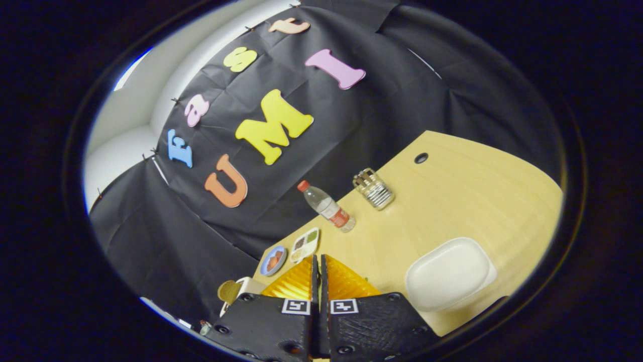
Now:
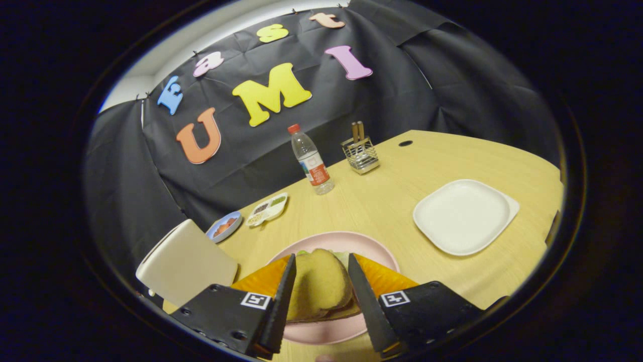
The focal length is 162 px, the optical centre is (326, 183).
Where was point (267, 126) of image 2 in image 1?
[283, 161]
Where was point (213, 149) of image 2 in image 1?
[243, 192]
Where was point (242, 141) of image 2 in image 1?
[266, 179]
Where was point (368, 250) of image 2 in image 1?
hidden
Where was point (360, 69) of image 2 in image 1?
[351, 72]
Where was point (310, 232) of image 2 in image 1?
hidden
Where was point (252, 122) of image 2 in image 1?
[268, 161]
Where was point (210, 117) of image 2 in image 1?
[227, 164]
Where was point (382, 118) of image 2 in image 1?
[394, 119]
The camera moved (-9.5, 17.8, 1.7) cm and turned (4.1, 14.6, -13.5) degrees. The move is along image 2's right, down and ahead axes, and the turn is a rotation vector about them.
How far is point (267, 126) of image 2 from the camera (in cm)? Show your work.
Match in image 1: (283, 161)
Lens distortion: too large to triangulate
Estimated depth: about 72.4 cm
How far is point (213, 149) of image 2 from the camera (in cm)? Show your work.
Match in image 1: (243, 192)
Lens distortion: too large to triangulate
Estimated depth: about 69.3 cm
